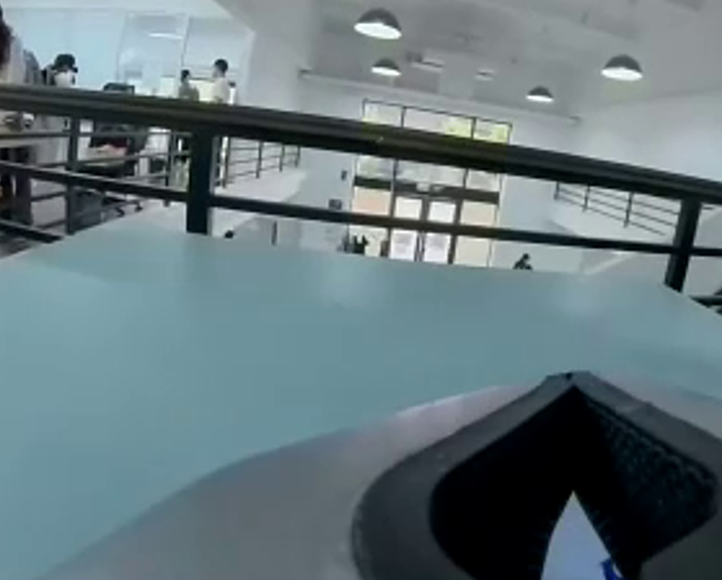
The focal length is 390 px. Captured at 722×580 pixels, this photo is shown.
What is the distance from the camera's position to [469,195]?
708.4cm

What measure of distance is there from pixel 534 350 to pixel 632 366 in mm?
132

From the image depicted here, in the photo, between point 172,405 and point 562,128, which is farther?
point 562,128

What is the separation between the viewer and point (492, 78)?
5.870m

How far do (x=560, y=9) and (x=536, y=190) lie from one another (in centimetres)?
346.0

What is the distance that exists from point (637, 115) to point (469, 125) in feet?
9.955

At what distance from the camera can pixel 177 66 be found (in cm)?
494.9

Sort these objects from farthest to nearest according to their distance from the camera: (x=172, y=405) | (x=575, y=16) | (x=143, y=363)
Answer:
(x=575, y=16), (x=143, y=363), (x=172, y=405)

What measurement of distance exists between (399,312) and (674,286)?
1002 millimetres

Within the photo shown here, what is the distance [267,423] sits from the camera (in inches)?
13.70

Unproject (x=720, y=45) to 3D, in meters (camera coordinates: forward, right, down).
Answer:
(2.819, 4.452, -2.929)

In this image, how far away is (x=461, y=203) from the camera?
7155 millimetres

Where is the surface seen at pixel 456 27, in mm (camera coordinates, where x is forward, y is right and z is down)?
(5231, 1376, -4257)

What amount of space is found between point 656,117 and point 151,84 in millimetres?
7560

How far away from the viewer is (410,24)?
212.39 inches

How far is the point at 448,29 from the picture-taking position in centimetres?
530.6

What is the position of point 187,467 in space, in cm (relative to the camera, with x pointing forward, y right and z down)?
(29.2, -12.9, 13.2)

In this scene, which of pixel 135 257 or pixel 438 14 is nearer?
pixel 135 257

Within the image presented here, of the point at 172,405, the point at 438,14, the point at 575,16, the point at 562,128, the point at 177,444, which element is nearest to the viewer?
the point at 177,444

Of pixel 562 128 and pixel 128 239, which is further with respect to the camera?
pixel 562 128

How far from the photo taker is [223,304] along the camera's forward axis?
551 mm

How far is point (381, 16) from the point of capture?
3.588 meters

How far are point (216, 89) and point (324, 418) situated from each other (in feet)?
18.636
